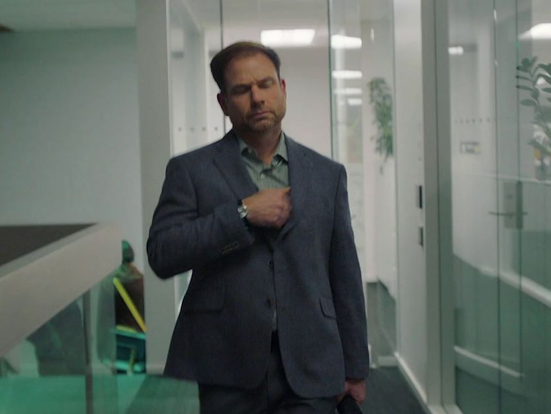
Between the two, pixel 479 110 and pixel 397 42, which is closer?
pixel 479 110

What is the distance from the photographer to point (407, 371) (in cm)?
533

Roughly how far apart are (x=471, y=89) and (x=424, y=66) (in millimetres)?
738

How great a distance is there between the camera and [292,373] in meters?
1.81

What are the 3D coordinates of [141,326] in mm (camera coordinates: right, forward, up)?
(-1066, 6542, -954)

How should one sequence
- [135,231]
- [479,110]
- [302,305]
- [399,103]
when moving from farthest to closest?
[135,231], [399,103], [479,110], [302,305]

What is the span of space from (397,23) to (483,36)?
5.54ft

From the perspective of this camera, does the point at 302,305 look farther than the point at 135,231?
No

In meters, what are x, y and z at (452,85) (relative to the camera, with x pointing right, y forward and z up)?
(0.90, 4.14, 0.61)

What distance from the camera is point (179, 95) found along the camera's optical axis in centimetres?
568

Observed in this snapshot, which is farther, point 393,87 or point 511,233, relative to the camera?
point 393,87

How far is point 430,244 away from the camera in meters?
4.53

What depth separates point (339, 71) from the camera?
4669 millimetres

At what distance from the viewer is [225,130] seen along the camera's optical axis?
5772mm

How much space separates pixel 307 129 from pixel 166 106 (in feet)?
4.57

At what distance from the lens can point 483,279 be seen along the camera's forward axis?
3.68 metres

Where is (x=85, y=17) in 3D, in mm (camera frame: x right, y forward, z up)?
(-2042, 8701, 2034)

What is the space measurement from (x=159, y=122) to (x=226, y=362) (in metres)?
3.88

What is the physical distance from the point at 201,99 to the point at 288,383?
4232 mm

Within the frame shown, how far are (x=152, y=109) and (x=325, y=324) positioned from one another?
12.8 feet

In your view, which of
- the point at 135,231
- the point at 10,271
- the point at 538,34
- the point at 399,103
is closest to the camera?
the point at 10,271

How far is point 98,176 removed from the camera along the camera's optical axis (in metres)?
9.90

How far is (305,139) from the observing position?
22.4 ft
